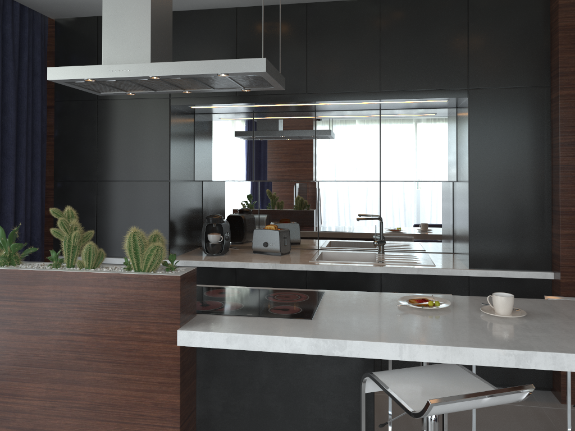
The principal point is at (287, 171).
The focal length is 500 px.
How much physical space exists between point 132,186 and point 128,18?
1.57 meters

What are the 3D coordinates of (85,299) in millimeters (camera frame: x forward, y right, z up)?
(2008, -817, -521)

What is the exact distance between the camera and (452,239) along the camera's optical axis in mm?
3856

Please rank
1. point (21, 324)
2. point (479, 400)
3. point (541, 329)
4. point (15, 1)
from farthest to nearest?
point (15, 1)
point (21, 324)
point (541, 329)
point (479, 400)

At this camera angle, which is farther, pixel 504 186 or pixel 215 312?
pixel 504 186

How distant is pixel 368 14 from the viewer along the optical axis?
131 inches

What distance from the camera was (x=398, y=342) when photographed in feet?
5.81

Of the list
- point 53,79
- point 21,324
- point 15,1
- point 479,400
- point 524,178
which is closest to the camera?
point 479,400

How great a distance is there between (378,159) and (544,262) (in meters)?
1.31

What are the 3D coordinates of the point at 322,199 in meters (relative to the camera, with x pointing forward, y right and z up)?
(4.04, 0.29, -0.23)

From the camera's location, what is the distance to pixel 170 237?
3.59 metres

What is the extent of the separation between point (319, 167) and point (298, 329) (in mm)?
2046

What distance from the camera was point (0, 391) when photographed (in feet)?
6.80

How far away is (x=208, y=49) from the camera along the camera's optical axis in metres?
3.53

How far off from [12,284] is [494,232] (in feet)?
8.87

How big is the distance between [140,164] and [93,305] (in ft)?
5.70

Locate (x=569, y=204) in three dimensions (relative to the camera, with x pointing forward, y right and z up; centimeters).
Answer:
(296, 168, -20)

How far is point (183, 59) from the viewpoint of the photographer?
3.56 meters

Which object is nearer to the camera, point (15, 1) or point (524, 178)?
point (524, 178)

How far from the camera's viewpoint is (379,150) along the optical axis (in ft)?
12.4

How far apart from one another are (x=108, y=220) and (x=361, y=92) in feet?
6.73

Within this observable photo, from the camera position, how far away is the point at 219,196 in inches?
165

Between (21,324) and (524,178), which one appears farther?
(524,178)
